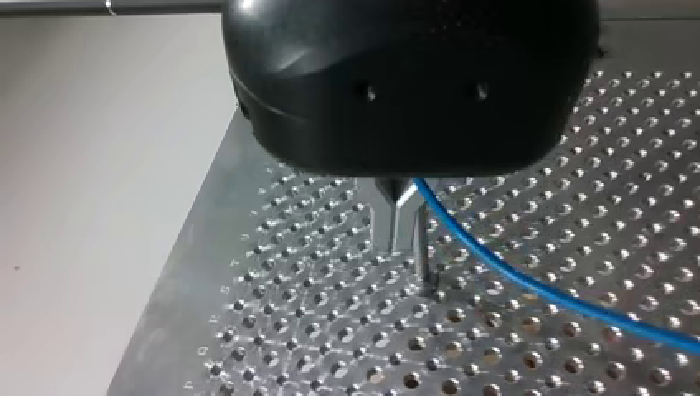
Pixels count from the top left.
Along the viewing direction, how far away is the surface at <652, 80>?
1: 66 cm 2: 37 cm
2
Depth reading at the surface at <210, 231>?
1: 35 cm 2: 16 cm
1
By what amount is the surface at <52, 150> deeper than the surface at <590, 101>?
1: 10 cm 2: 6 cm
1
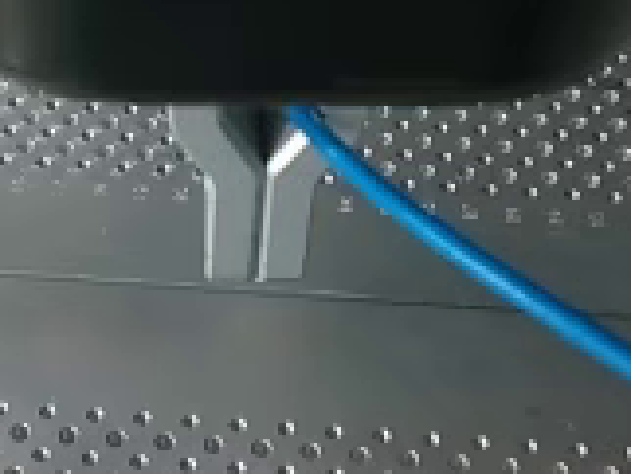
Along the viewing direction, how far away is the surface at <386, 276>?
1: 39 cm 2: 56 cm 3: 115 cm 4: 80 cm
2
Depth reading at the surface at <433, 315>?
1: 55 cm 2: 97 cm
1
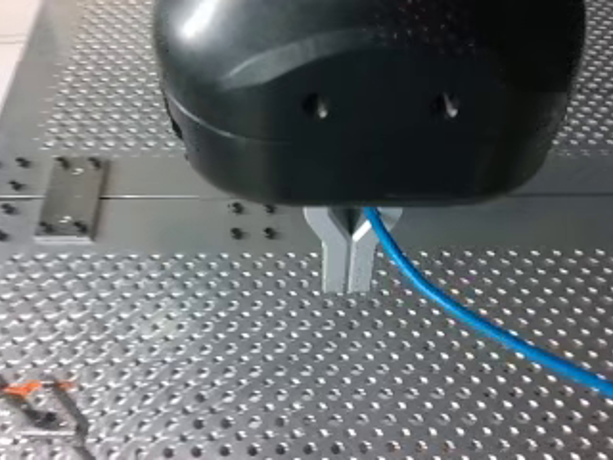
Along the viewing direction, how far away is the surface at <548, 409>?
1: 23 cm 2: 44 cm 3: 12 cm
2
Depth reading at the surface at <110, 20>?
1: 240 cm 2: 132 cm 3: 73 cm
3
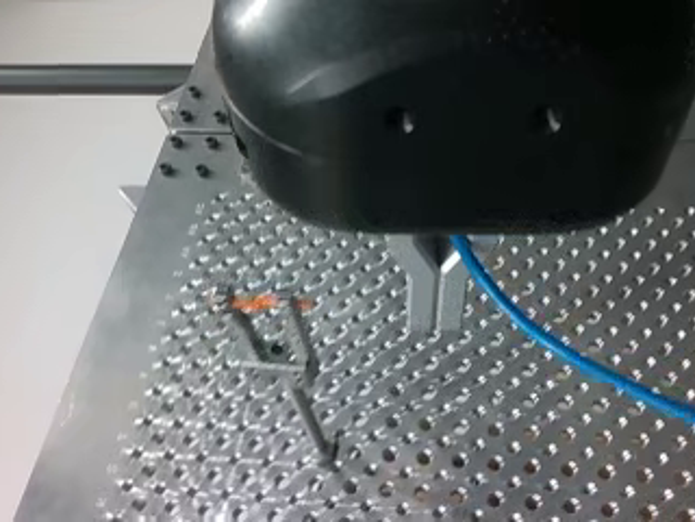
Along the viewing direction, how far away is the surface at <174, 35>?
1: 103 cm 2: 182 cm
2
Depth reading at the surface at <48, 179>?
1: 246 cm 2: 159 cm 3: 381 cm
2
